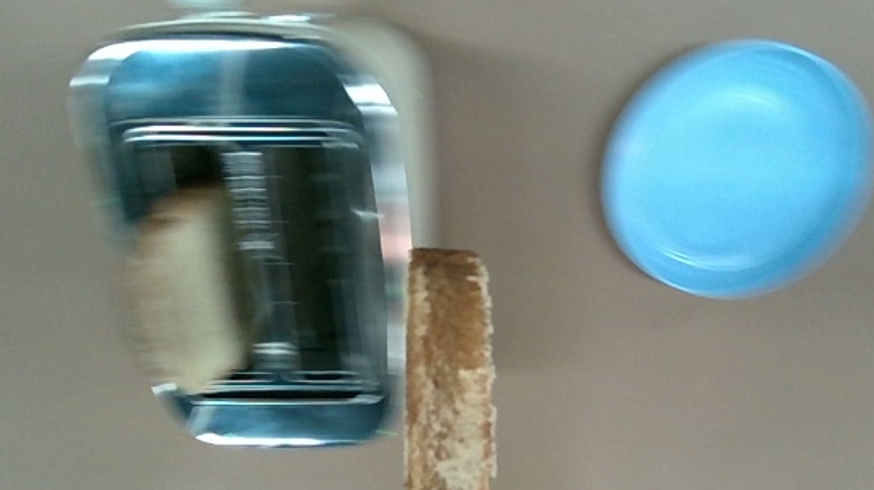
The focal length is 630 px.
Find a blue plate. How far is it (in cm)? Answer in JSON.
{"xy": [742, 152], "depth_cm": 48.7}
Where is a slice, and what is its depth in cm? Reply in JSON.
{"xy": [449, 434], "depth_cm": 12.5}
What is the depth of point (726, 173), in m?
0.494
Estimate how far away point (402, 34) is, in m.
0.450
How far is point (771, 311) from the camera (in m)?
0.562
